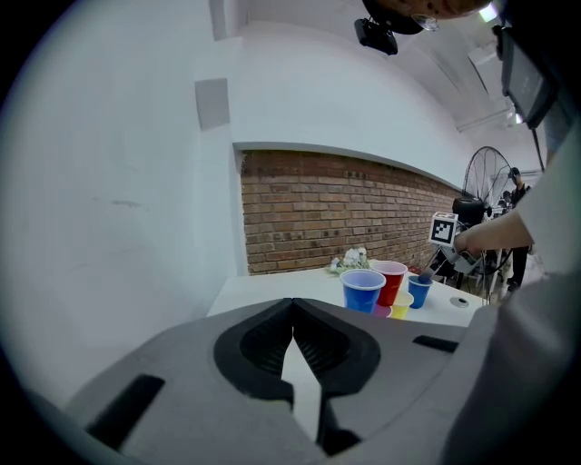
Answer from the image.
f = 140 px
What depth does the camera see point (349, 231) at? (Unit: millimetres) Number only. 924
How far is point (290, 220) located from point (311, 226)? (Unit: millimetres) Number only. 141
Which sits further from the lens, point (206, 275) or point (311, 226)? point (311, 226)
Find out if point (378, 131) is farther than 510 millimetres from the camera Yes
Say whether point (280, 183) is located less than 1400 millimetres from the camera that shot this. Yes
Find the depth of point (290, 220). (Unit: millimetres) Number only. 831
